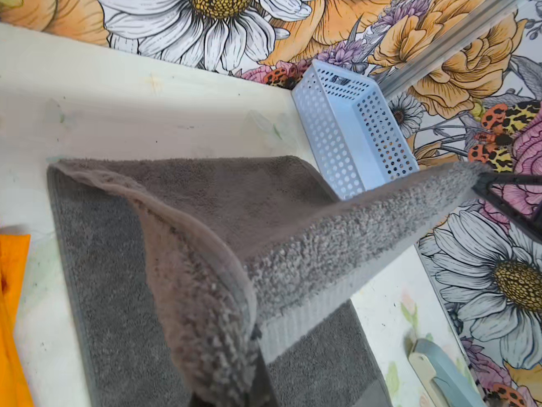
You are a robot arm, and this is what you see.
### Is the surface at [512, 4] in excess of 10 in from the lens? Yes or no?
yes

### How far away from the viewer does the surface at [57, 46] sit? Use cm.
33.8 cm

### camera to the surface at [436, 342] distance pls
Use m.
0.627 m

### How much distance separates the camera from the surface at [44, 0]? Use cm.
31.4 cm

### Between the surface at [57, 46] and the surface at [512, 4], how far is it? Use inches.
34.0 in

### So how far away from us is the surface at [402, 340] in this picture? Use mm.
562 mm

